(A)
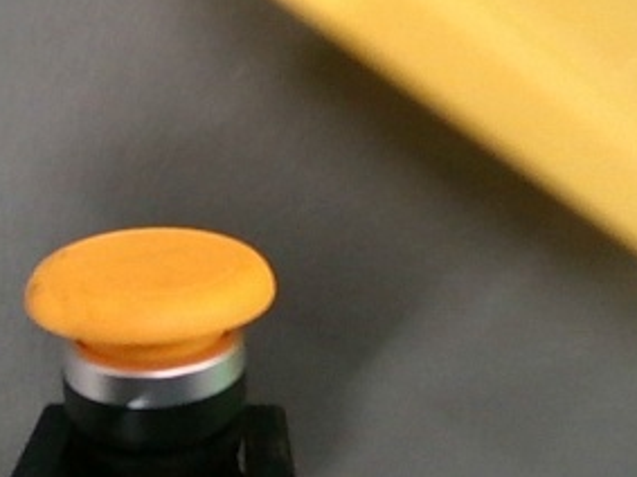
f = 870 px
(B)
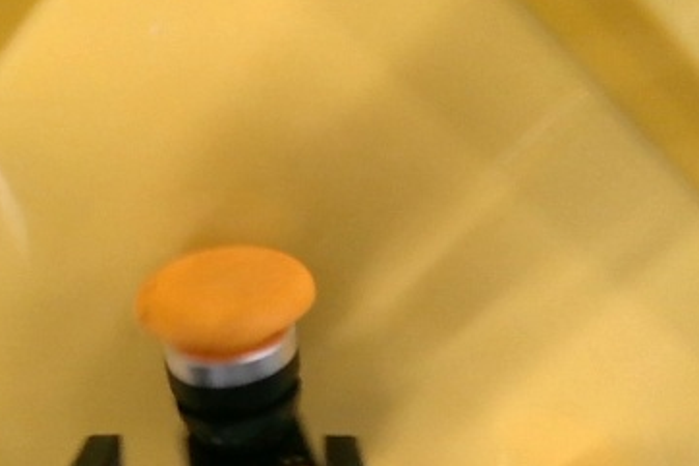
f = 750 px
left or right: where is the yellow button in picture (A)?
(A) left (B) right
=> A
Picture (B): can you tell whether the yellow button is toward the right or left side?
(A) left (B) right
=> A
